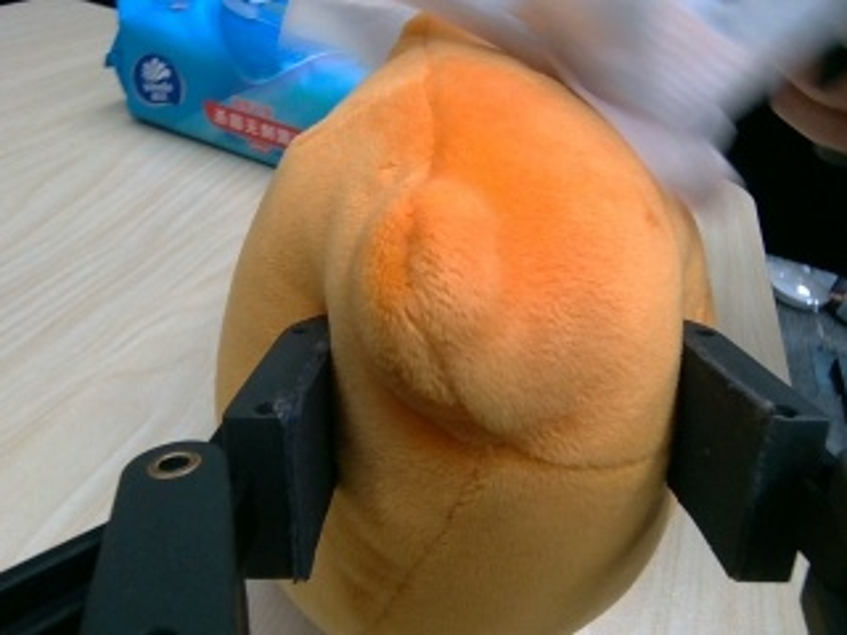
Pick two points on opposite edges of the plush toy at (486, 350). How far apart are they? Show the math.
Real size ≈ 7.9 cm
Edges: (232, 291), (673, 394)
Size in pixels = √((673 − 232)² + (394 − 291)²) = 453 px
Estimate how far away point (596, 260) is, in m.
0.076
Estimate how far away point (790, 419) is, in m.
0.069
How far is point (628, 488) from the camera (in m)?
0.082
